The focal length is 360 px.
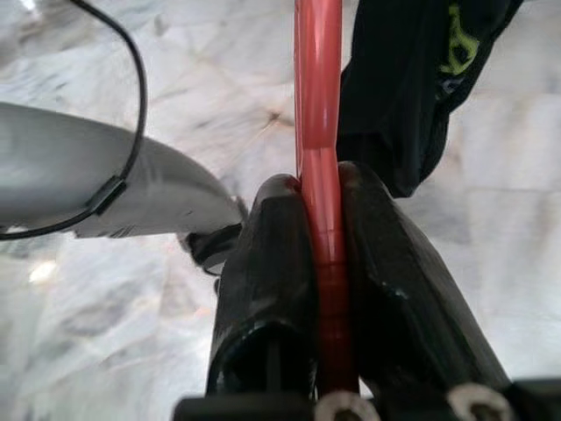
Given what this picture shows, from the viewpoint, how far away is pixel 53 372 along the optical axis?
0.80m

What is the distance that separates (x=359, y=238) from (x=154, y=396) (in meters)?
0.81

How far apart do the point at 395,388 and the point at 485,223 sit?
86.7 cm

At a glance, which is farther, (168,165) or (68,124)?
(168,165)

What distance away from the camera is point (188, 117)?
93.4cm

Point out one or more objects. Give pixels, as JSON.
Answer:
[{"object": "black garment", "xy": [421, 79]}, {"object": "red plastic hanger", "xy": [320, 132]}]

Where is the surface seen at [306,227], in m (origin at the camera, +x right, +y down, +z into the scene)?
(0.005, 0.004, 0.067)

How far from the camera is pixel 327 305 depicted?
66mm

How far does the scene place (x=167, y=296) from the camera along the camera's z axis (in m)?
0.79

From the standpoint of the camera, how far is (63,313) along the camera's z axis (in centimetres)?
83.3

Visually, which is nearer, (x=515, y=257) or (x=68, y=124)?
(x=68, y=124)

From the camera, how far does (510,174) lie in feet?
2.76

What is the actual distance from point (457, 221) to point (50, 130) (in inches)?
32.42

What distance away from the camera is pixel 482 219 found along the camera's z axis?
2.670 feet

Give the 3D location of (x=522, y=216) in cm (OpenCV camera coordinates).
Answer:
(54.7, 2.0, 79.9)

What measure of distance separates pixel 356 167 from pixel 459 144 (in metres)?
0.94

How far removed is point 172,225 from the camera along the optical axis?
322mm

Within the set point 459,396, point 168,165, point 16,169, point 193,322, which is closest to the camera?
point 459,396
